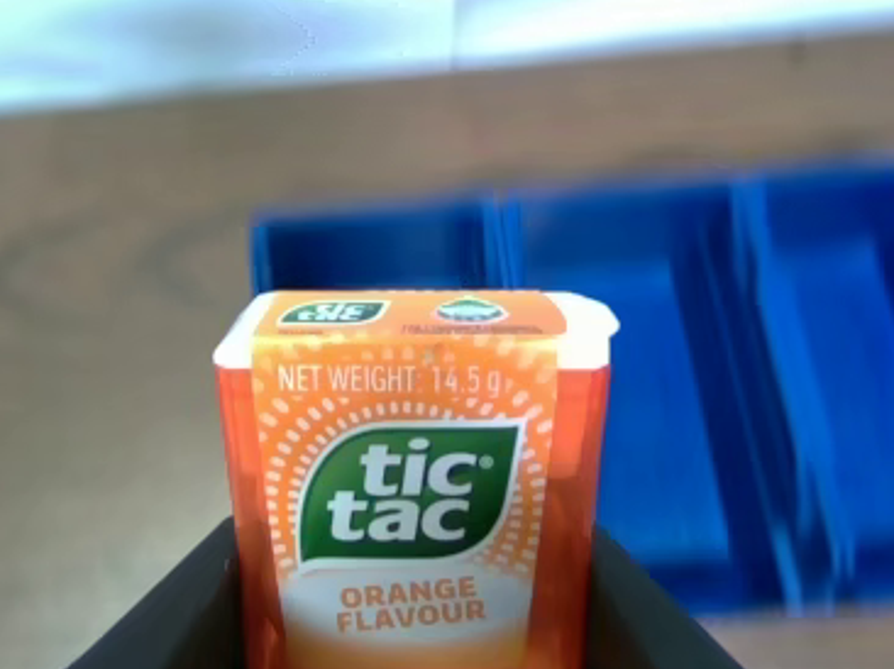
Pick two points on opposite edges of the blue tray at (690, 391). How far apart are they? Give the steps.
Physical size ≈ 17.1 cm
Opposite edges: (672, 184), (711, 617)
Apparent size = sqrt((711 - 672)^2 + (617 - 184)^2) = 435 px
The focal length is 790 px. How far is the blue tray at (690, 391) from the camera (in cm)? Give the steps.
Distance = focal length * physical size / apparent size = 790 * 17.1 / 435 = 31.1 cm
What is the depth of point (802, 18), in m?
0.42
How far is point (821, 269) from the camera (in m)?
0.39
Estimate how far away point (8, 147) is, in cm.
42.8
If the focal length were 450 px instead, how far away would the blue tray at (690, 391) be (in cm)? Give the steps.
Distance = focal length * physical size / apparent size = 450 * 17.1 / 435 = 17.7 cm
